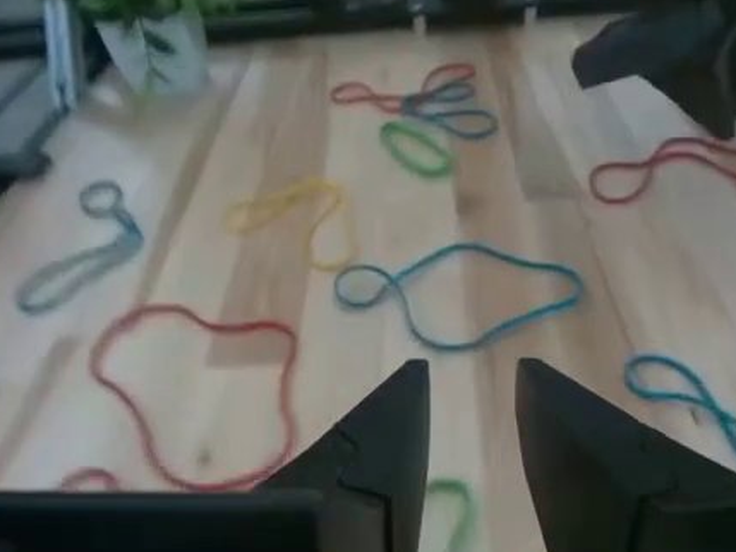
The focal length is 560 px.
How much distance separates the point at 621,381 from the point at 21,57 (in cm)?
65.3

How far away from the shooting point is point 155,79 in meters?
0.463

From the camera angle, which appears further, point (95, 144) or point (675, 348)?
point (95, 144)

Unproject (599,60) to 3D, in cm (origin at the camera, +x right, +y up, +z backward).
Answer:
(11.4, 10.6, -26.8)

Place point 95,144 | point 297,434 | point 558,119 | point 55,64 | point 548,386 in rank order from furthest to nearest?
point 55,64 → point 95,144 → point 558,119 → point 297,434 → point 548,386

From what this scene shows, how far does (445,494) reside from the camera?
22.3cm

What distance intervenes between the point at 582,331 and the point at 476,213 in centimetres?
10.7

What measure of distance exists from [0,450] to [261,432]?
12.1 centimetres

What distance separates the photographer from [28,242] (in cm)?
38.0

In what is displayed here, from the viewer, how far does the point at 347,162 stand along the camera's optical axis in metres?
0.402

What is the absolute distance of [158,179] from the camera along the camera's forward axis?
1.364 feet

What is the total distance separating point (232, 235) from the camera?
358 millimetres

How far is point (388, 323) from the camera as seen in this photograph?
0.291 m

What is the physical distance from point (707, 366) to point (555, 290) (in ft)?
0.267

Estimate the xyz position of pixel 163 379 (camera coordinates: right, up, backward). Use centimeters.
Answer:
(-10.0, -5.1, -28.5)

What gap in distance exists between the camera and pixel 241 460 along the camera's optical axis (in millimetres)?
247

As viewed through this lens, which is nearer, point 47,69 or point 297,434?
point 297,434

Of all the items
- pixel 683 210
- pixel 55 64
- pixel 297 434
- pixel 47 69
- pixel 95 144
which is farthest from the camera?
pixel 47 69

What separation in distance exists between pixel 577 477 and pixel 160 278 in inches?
12.03

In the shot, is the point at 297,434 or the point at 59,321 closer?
the point at 297,434

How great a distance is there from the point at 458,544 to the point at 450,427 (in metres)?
0.050

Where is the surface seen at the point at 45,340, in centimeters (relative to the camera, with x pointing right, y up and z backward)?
(-17.2, -3.5, -31.6)

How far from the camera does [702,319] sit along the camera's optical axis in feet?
0.866
